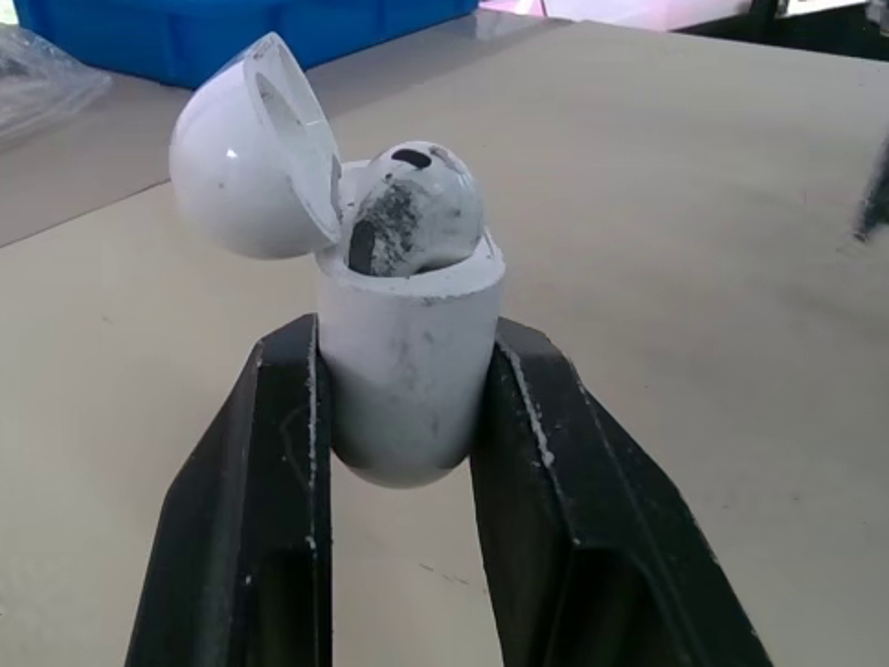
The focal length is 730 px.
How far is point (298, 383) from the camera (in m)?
0.075
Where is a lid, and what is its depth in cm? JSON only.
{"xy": [252, 155], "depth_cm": 6.5}
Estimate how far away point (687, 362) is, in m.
0.207
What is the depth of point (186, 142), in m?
0.068
